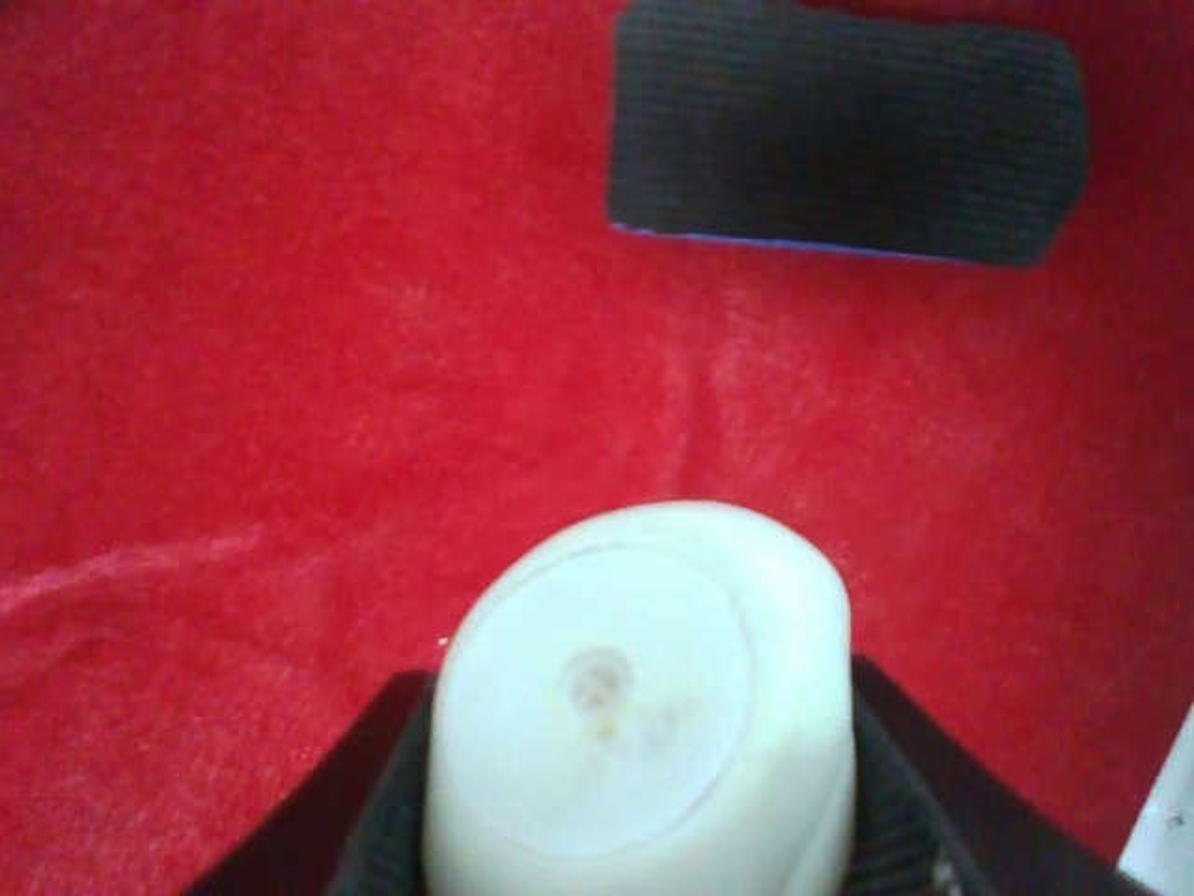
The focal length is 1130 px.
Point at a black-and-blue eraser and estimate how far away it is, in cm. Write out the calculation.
Position in the image: (851, 131)
Endpoints: (613, 107), (1087, 151)
Size in pixels = √((1087 - 613)² + (151 - 107)²) = 476 px
True size ≈ 12.0 cm
Depth = focal length · true size / size in pixels = 1130 · 12.0 / 476 = 28.5 cm
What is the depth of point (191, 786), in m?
0.308
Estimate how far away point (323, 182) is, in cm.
28.8
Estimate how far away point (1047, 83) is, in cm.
28.1
